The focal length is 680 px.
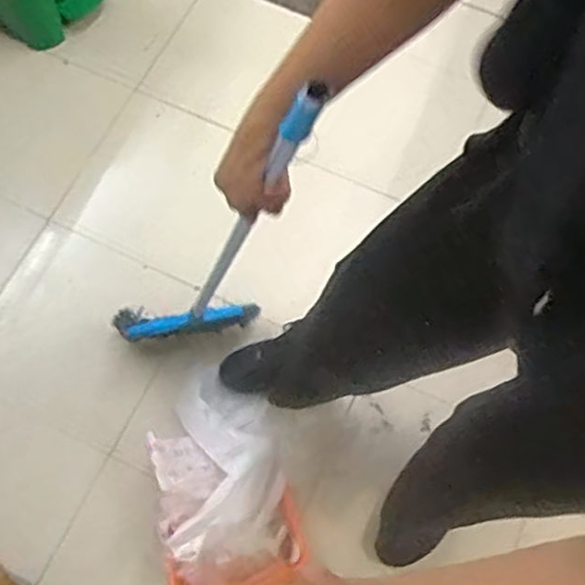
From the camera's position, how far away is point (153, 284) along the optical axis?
1.522 metres

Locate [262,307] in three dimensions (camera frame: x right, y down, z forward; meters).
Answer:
(-0.062, 0.031, 1.393)

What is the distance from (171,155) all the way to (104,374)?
20.37 inches

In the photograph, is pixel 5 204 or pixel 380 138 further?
pixel 5 204

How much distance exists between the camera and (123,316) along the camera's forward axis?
1372 mm

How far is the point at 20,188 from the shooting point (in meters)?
1.671

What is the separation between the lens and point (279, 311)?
1415 mm

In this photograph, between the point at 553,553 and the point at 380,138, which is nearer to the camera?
the point at 553,553

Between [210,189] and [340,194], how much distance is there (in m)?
0.379

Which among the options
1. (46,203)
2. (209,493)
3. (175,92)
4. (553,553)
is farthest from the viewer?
(46,203)

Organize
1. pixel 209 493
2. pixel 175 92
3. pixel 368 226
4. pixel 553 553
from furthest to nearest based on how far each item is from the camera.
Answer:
1. pixel 175 92
2. pixel 368 226
3. pixel 209 493
4. pixel 553 553

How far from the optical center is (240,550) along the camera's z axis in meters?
1.211

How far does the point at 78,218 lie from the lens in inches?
58.26

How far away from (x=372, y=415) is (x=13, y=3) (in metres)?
1.283

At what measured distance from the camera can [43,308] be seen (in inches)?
57.34

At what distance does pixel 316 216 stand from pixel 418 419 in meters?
0.445

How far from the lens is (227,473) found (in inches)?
49.19

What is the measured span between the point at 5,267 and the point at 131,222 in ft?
1.486

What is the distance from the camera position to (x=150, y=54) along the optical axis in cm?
165.9

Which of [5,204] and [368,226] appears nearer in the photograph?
[368,226]

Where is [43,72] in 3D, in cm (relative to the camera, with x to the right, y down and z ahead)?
(-58.4, -51.5, 158.7)

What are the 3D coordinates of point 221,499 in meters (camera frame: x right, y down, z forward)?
(-0.129, 0.376, 1.229)

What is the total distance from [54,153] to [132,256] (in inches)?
15.60
